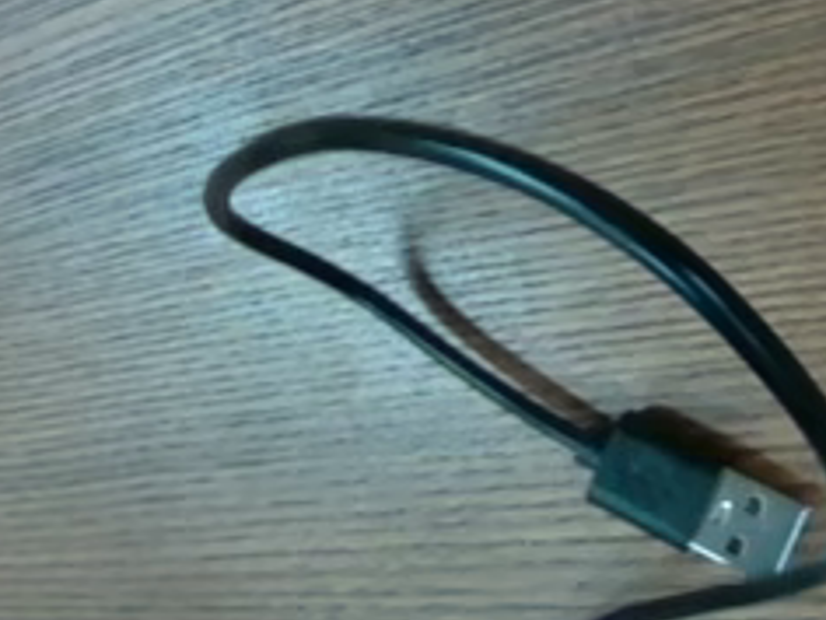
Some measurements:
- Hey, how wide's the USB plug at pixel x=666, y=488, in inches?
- My estimate is 0.5 inches.
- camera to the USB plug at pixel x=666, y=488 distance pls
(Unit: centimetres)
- I'd estimate 16.1 centimetres.
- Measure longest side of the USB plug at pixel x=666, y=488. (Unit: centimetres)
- 3.0 centimetres or so.
